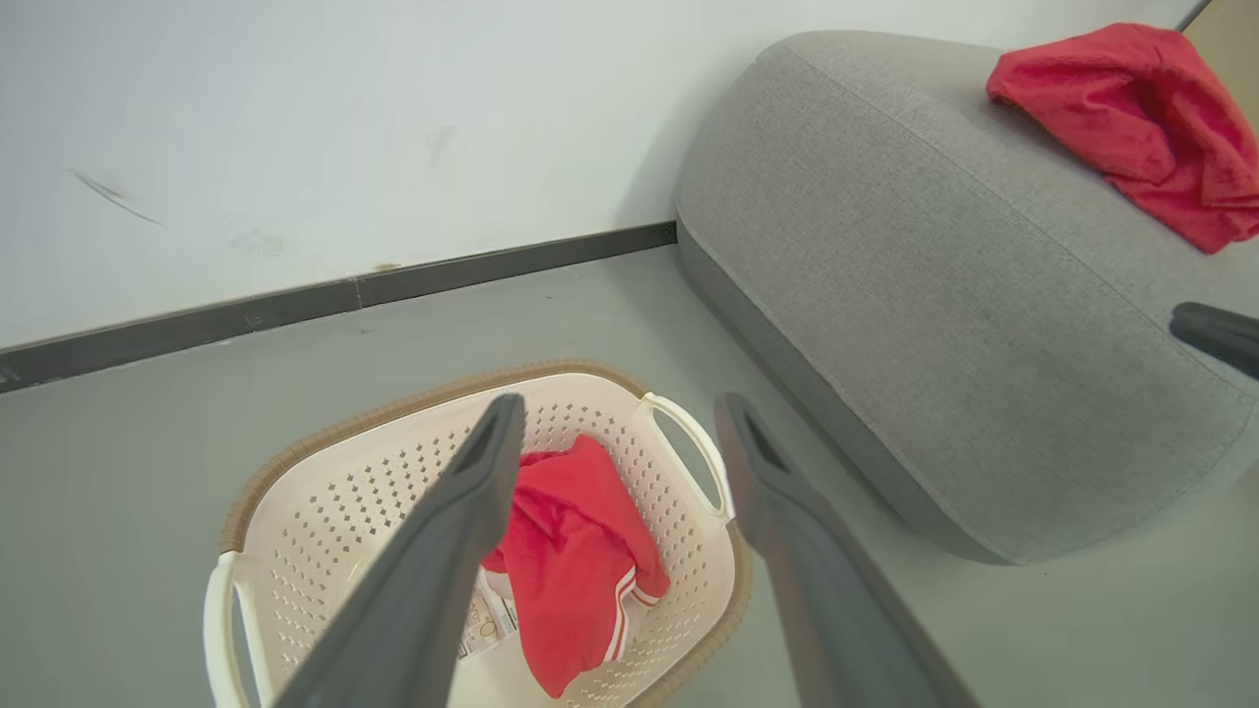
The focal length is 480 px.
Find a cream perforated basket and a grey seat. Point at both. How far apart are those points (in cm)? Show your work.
Cream perforated basket: pixel (325, 481), depth ≈ 31.4 cm
Grey seat: pixel (944, 286), depth ≈ 37.8 cm
Offset across the image ≈ 47.1 cm
Depth offset = 37.8 - 31.4 = 6.4 cm
Distance = sqrt(offset across the image^2 + depth offset^2) = sqrt(47.1^2 + 6.4^2) = 47.5 cm
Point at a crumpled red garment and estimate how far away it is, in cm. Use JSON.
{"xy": [571, 560], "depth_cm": 34.2}
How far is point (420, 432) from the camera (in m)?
0.343
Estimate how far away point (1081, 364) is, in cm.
32.2
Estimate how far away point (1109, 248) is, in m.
0.321
